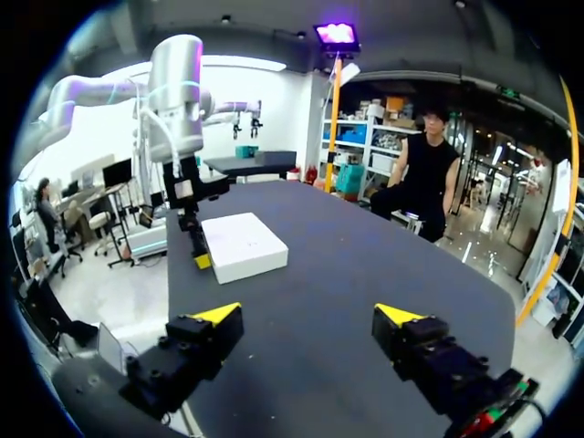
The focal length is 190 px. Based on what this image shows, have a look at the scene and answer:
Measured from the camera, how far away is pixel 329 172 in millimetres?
1226

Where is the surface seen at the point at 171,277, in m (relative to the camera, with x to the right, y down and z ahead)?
(-0.262, 0.086, 0.300)

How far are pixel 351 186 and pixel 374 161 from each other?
21.67 inches

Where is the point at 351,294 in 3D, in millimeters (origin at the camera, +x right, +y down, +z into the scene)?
(83, 107, 321)

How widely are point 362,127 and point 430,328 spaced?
3.27 m

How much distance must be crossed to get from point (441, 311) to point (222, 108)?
163.2 cm

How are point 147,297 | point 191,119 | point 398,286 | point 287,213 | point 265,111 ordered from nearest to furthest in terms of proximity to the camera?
point 191,119, point 398,286, point 287,213, point 147,297, point 265,111

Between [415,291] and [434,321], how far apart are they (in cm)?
31.8

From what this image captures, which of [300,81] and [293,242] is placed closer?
[293,242]

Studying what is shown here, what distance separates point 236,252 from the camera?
1.098 ft

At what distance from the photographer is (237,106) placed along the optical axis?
1.18 meters

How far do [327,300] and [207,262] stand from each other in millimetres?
218

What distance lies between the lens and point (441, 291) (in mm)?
327

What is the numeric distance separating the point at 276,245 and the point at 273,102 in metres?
3.67

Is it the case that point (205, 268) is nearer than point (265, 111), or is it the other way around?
point (205, 268)

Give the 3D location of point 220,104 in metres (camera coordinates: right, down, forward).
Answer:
(-0.629, -0.963, 1.079)

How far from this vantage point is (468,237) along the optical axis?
100.66 inches

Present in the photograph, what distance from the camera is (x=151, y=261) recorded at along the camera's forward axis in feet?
4.58

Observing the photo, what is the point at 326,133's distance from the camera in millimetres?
3440

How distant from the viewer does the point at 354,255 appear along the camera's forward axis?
17.15 inches

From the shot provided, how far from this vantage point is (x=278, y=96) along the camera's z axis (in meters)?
2.97

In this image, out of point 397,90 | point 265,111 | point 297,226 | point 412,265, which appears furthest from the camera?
point 265,111

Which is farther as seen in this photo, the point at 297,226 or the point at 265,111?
the point at 265,111
